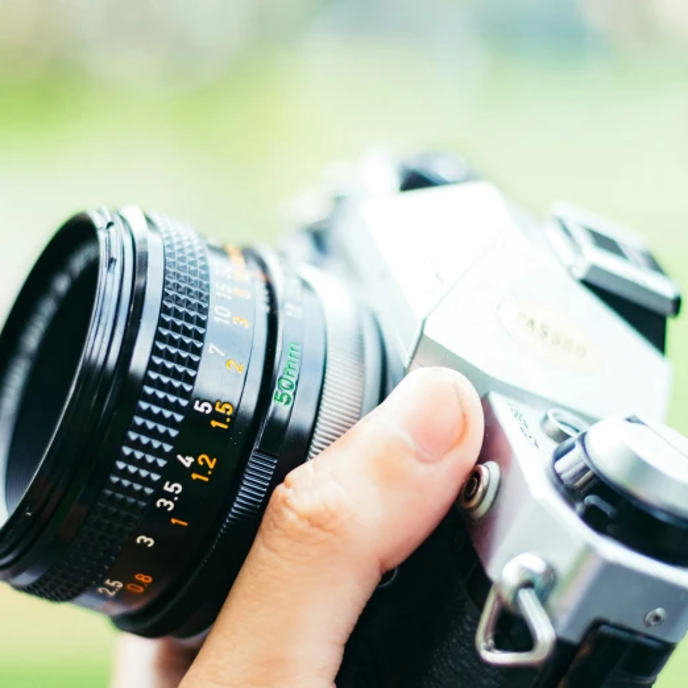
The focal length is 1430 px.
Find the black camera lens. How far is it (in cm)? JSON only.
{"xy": [153, 414], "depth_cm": 22.9}
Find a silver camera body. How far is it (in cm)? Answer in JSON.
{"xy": [538, 396], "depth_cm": 23.8}
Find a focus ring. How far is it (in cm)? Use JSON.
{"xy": [144, 421], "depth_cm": 22.8}
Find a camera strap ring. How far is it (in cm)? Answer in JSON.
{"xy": [522, 604], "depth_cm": 21.0}
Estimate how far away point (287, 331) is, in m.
0.247
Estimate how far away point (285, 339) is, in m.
0.246
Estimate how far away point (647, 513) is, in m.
0.208
